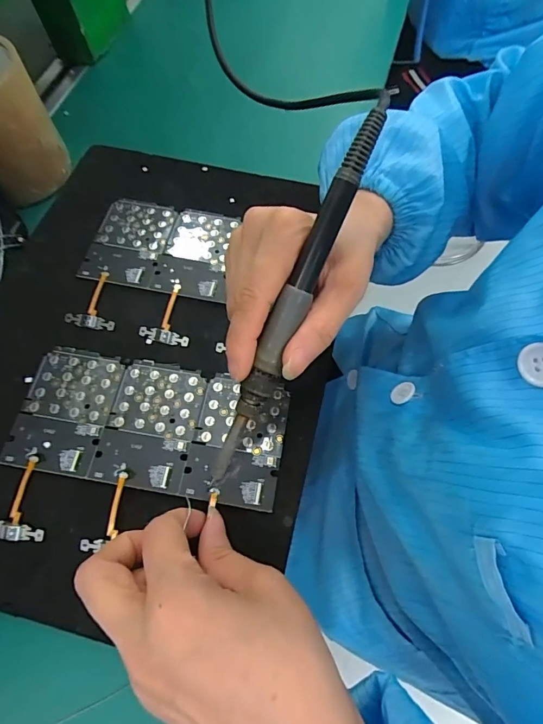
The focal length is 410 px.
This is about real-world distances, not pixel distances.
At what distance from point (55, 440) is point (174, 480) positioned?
0.255 ft

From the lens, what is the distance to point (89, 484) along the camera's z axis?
243mm

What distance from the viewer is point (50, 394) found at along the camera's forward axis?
0.265m

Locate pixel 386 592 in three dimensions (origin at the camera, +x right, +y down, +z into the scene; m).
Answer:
(0.080, 0.161, 0.288)

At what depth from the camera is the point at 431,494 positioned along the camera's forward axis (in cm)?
22.3

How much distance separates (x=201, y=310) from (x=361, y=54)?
1.651 ft

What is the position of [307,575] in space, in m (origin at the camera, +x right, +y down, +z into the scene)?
(0.033, 0.193, 0.373)

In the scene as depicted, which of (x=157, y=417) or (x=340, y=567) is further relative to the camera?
(x=340, y=567)

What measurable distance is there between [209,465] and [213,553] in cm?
5.3

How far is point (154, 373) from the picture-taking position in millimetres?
271

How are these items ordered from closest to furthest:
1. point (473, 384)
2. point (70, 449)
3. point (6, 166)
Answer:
1. point (473, 384)
2. point (70, 449)
3. point (6, 166)

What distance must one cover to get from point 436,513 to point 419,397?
0.101 meters

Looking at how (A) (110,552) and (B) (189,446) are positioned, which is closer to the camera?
(A) (110,552)

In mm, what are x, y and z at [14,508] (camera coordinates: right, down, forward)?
(-147, 84, 237)

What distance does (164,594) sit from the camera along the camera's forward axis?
0.160 meters

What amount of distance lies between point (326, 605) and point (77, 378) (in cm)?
27.7

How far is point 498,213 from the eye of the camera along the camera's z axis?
337 mm

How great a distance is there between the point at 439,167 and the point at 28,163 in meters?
0.305

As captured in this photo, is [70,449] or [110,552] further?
[70,449]

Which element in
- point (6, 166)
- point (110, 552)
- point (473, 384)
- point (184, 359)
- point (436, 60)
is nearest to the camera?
point (110, 552)

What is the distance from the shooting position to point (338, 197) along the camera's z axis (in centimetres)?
19.5

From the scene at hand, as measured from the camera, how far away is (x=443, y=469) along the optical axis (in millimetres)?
215

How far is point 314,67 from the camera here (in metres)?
0.555
